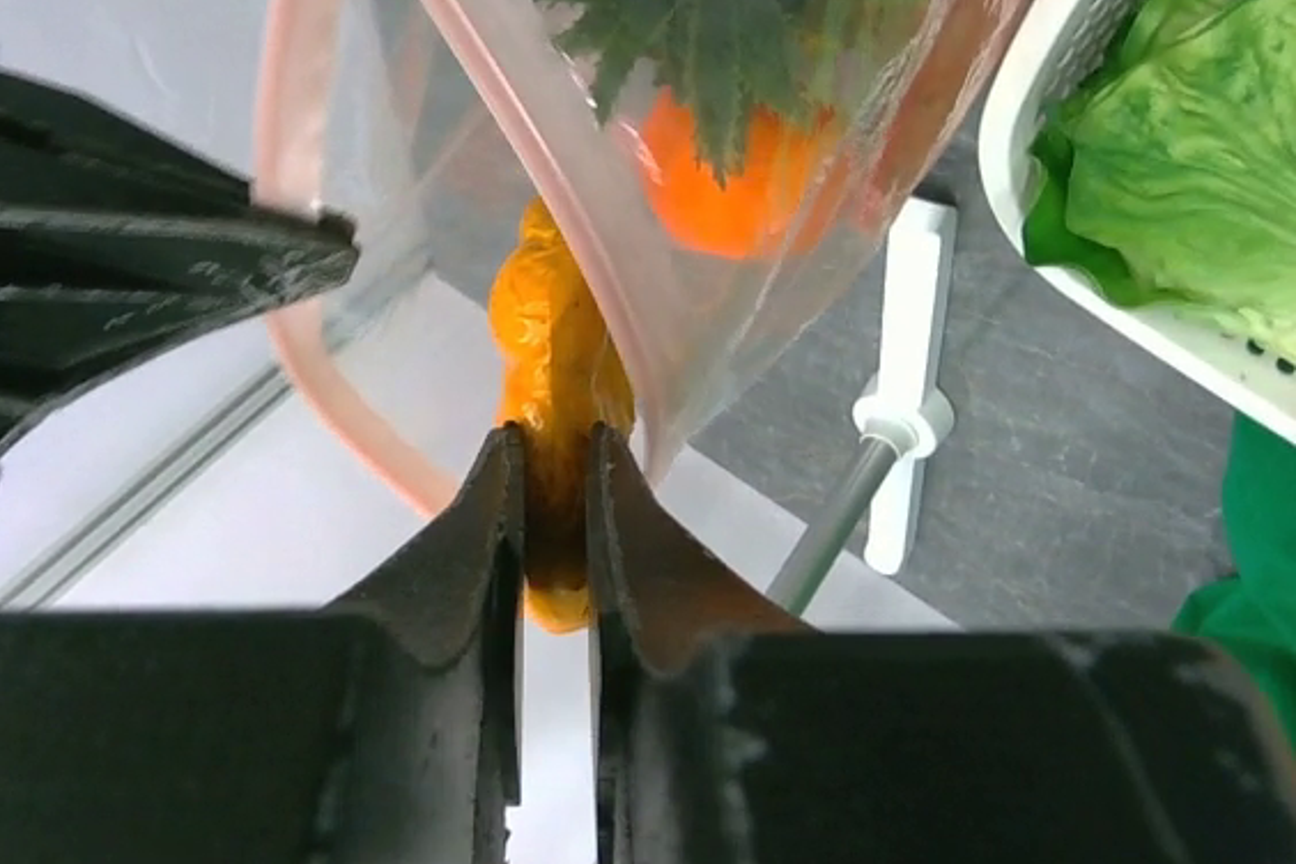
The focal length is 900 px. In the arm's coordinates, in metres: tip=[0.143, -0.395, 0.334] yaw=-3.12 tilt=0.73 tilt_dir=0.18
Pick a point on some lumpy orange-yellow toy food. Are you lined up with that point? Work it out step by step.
Lumpy orange-yellow toy food: pixel (557, 348)
Spot straight below the gripper: (617, 385)
Error right in the image ≈ -0.007 m
Error up in the image ≈ 0.014 m
Image right, in the arm's axes = (cos(yaw), sin(yaw)) = (cos(-3.12), sin(-3.12)) = (-1.000, -0.022)
Image up, in the arm's axes = (-sin(yaw), cos(yaw)) = (0.022, -1.000)
Move = error right × image right + error up × image up = -0.007 × (-1.000, -0.022) + 0.014 × (0.022, -1.000) = (0.007, -0.014) m
Target = tip + move = (0.143, -0.395) + (0.007, -0.014) = (0.150, -0.409) m
Distance to move = √(0.007² + (-0.014)²) = 0.016 m
Lined up (within 0.02 m)? 0.016 < 0.02, so yes
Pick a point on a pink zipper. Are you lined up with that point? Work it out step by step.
Pink zipper: pixel (428, 3)
Spot straight below the gripper: (617, 385)
Error right in the image ≈ -0.046 m
Error up in the image ≈ 0.050 m
Image right, in the arm's axes = (cos(yaw), sin(yaw)) = (cos(-3.12), sin(-3.12)) = (-1.000, -0.022)
Image up, in the arm's axes = (-sin(yaw), cos(yaw)) = (0.022, -1.000)
Move = error right × image right + error up × image up = -0.046 × (-1.000, -0.022) + 0.050 × (0.022, -1.000) = (0.047, -0.049) m
Target = tip + move = (0.143, -0.395) + (0.047, -0.049) = (0.190, -0.444) m
Distance to move = √(0.047² + (-0.049)²) = 0.068 m
Lined up (within 0.02 m)? 0.068 ≥ 0.02, so no
